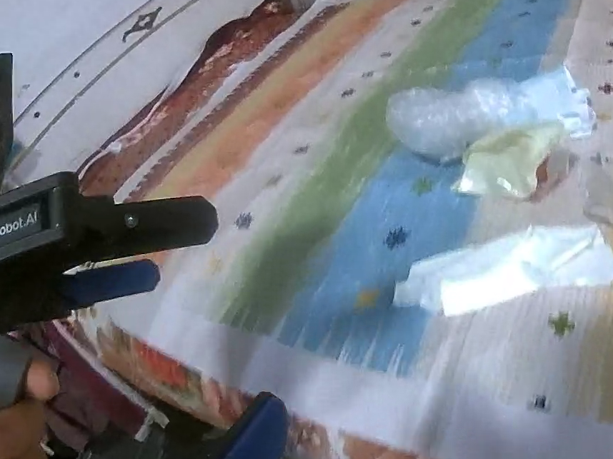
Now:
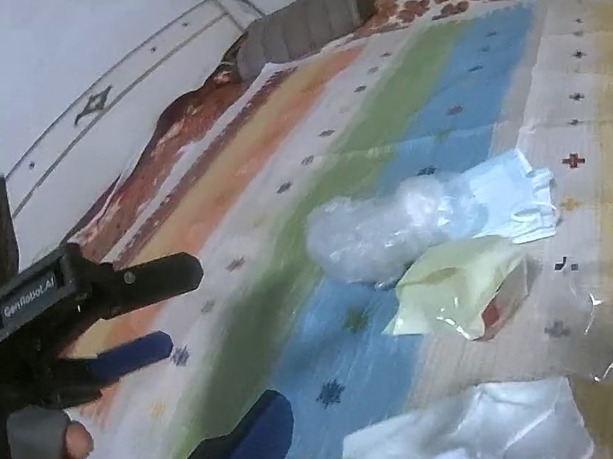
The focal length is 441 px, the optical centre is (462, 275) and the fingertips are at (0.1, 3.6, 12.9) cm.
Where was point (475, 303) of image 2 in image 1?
[532, 159]
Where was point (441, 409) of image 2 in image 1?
[496, 244]
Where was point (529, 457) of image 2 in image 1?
[570, 275]
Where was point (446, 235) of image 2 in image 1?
[504, 123]
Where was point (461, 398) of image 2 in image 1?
[513, 237]
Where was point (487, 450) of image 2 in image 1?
[536, 270]
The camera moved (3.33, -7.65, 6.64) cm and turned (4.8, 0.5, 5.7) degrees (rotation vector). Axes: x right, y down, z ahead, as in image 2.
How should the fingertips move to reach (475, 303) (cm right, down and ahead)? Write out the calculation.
Match in image 1: (532, 159)
Lens distortion: small
With the camera's turn undone = (532, 159) rotated by (-4.8, -0.5, -5.7) degrees = (517, 192)
Parallax in y = 192 - 303 = -111 px
Pixels from centre = 192 - 275 = -83 px
Depth = (focal length · move down - pixels from centre · move ahead) / parallax = (441 · (-7.65) - (-83) · 6.64) / (-111) = (-3373.65 - (-551.12)) / (-111) = -2822.53 / (-111) = 25.4 cm
Right of the camera = (x - centre x) · depth / focal length = (475 - 462) · 25.4 / 441 = 0.7 cm
Down from the camera = (y - centre y) · depth / focal length = (303 - 275) · 25.4 / 441 = 1.6 cm
From the fingertips = (right, down, depth) - fingertips = (0.7, 1.6, 25.4) - (0.1, 3.6, 12.9) = (0.6, -2.0, 12.5) cm
Between the fingers? no
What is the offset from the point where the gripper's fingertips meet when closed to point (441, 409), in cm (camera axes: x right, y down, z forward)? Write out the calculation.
Match in image 1: (496, 244)
Lens distortion: small
With the camera's turn undone = (496, 244) rotated by (-4.8, -0.5, -5.7) degrees = (491, 278)
Parallax in y = 278 - 409 = -131 px
Pixels from centre = 278 - 275 = 3 px
Depth = (focal length · move down - pixels from centre · move ahead) / parallax = (441 · (-7.65) - 3 · 6.64) / (-131) = (-3373.65 - 19.92) / (-131) = -3393.57 / (-131) = 25.9 cm
Right of the camera ≈ -1.3 cm
Down from the camera ≈ 8.1 cm
From the fingertips = (right, down, depth) - fingertips = (-1.3, 8.1, 25.9) - (0.1, 3.6, 12.9) = (-1.4, 4.5, 13.0) cm
Between the fingers? no
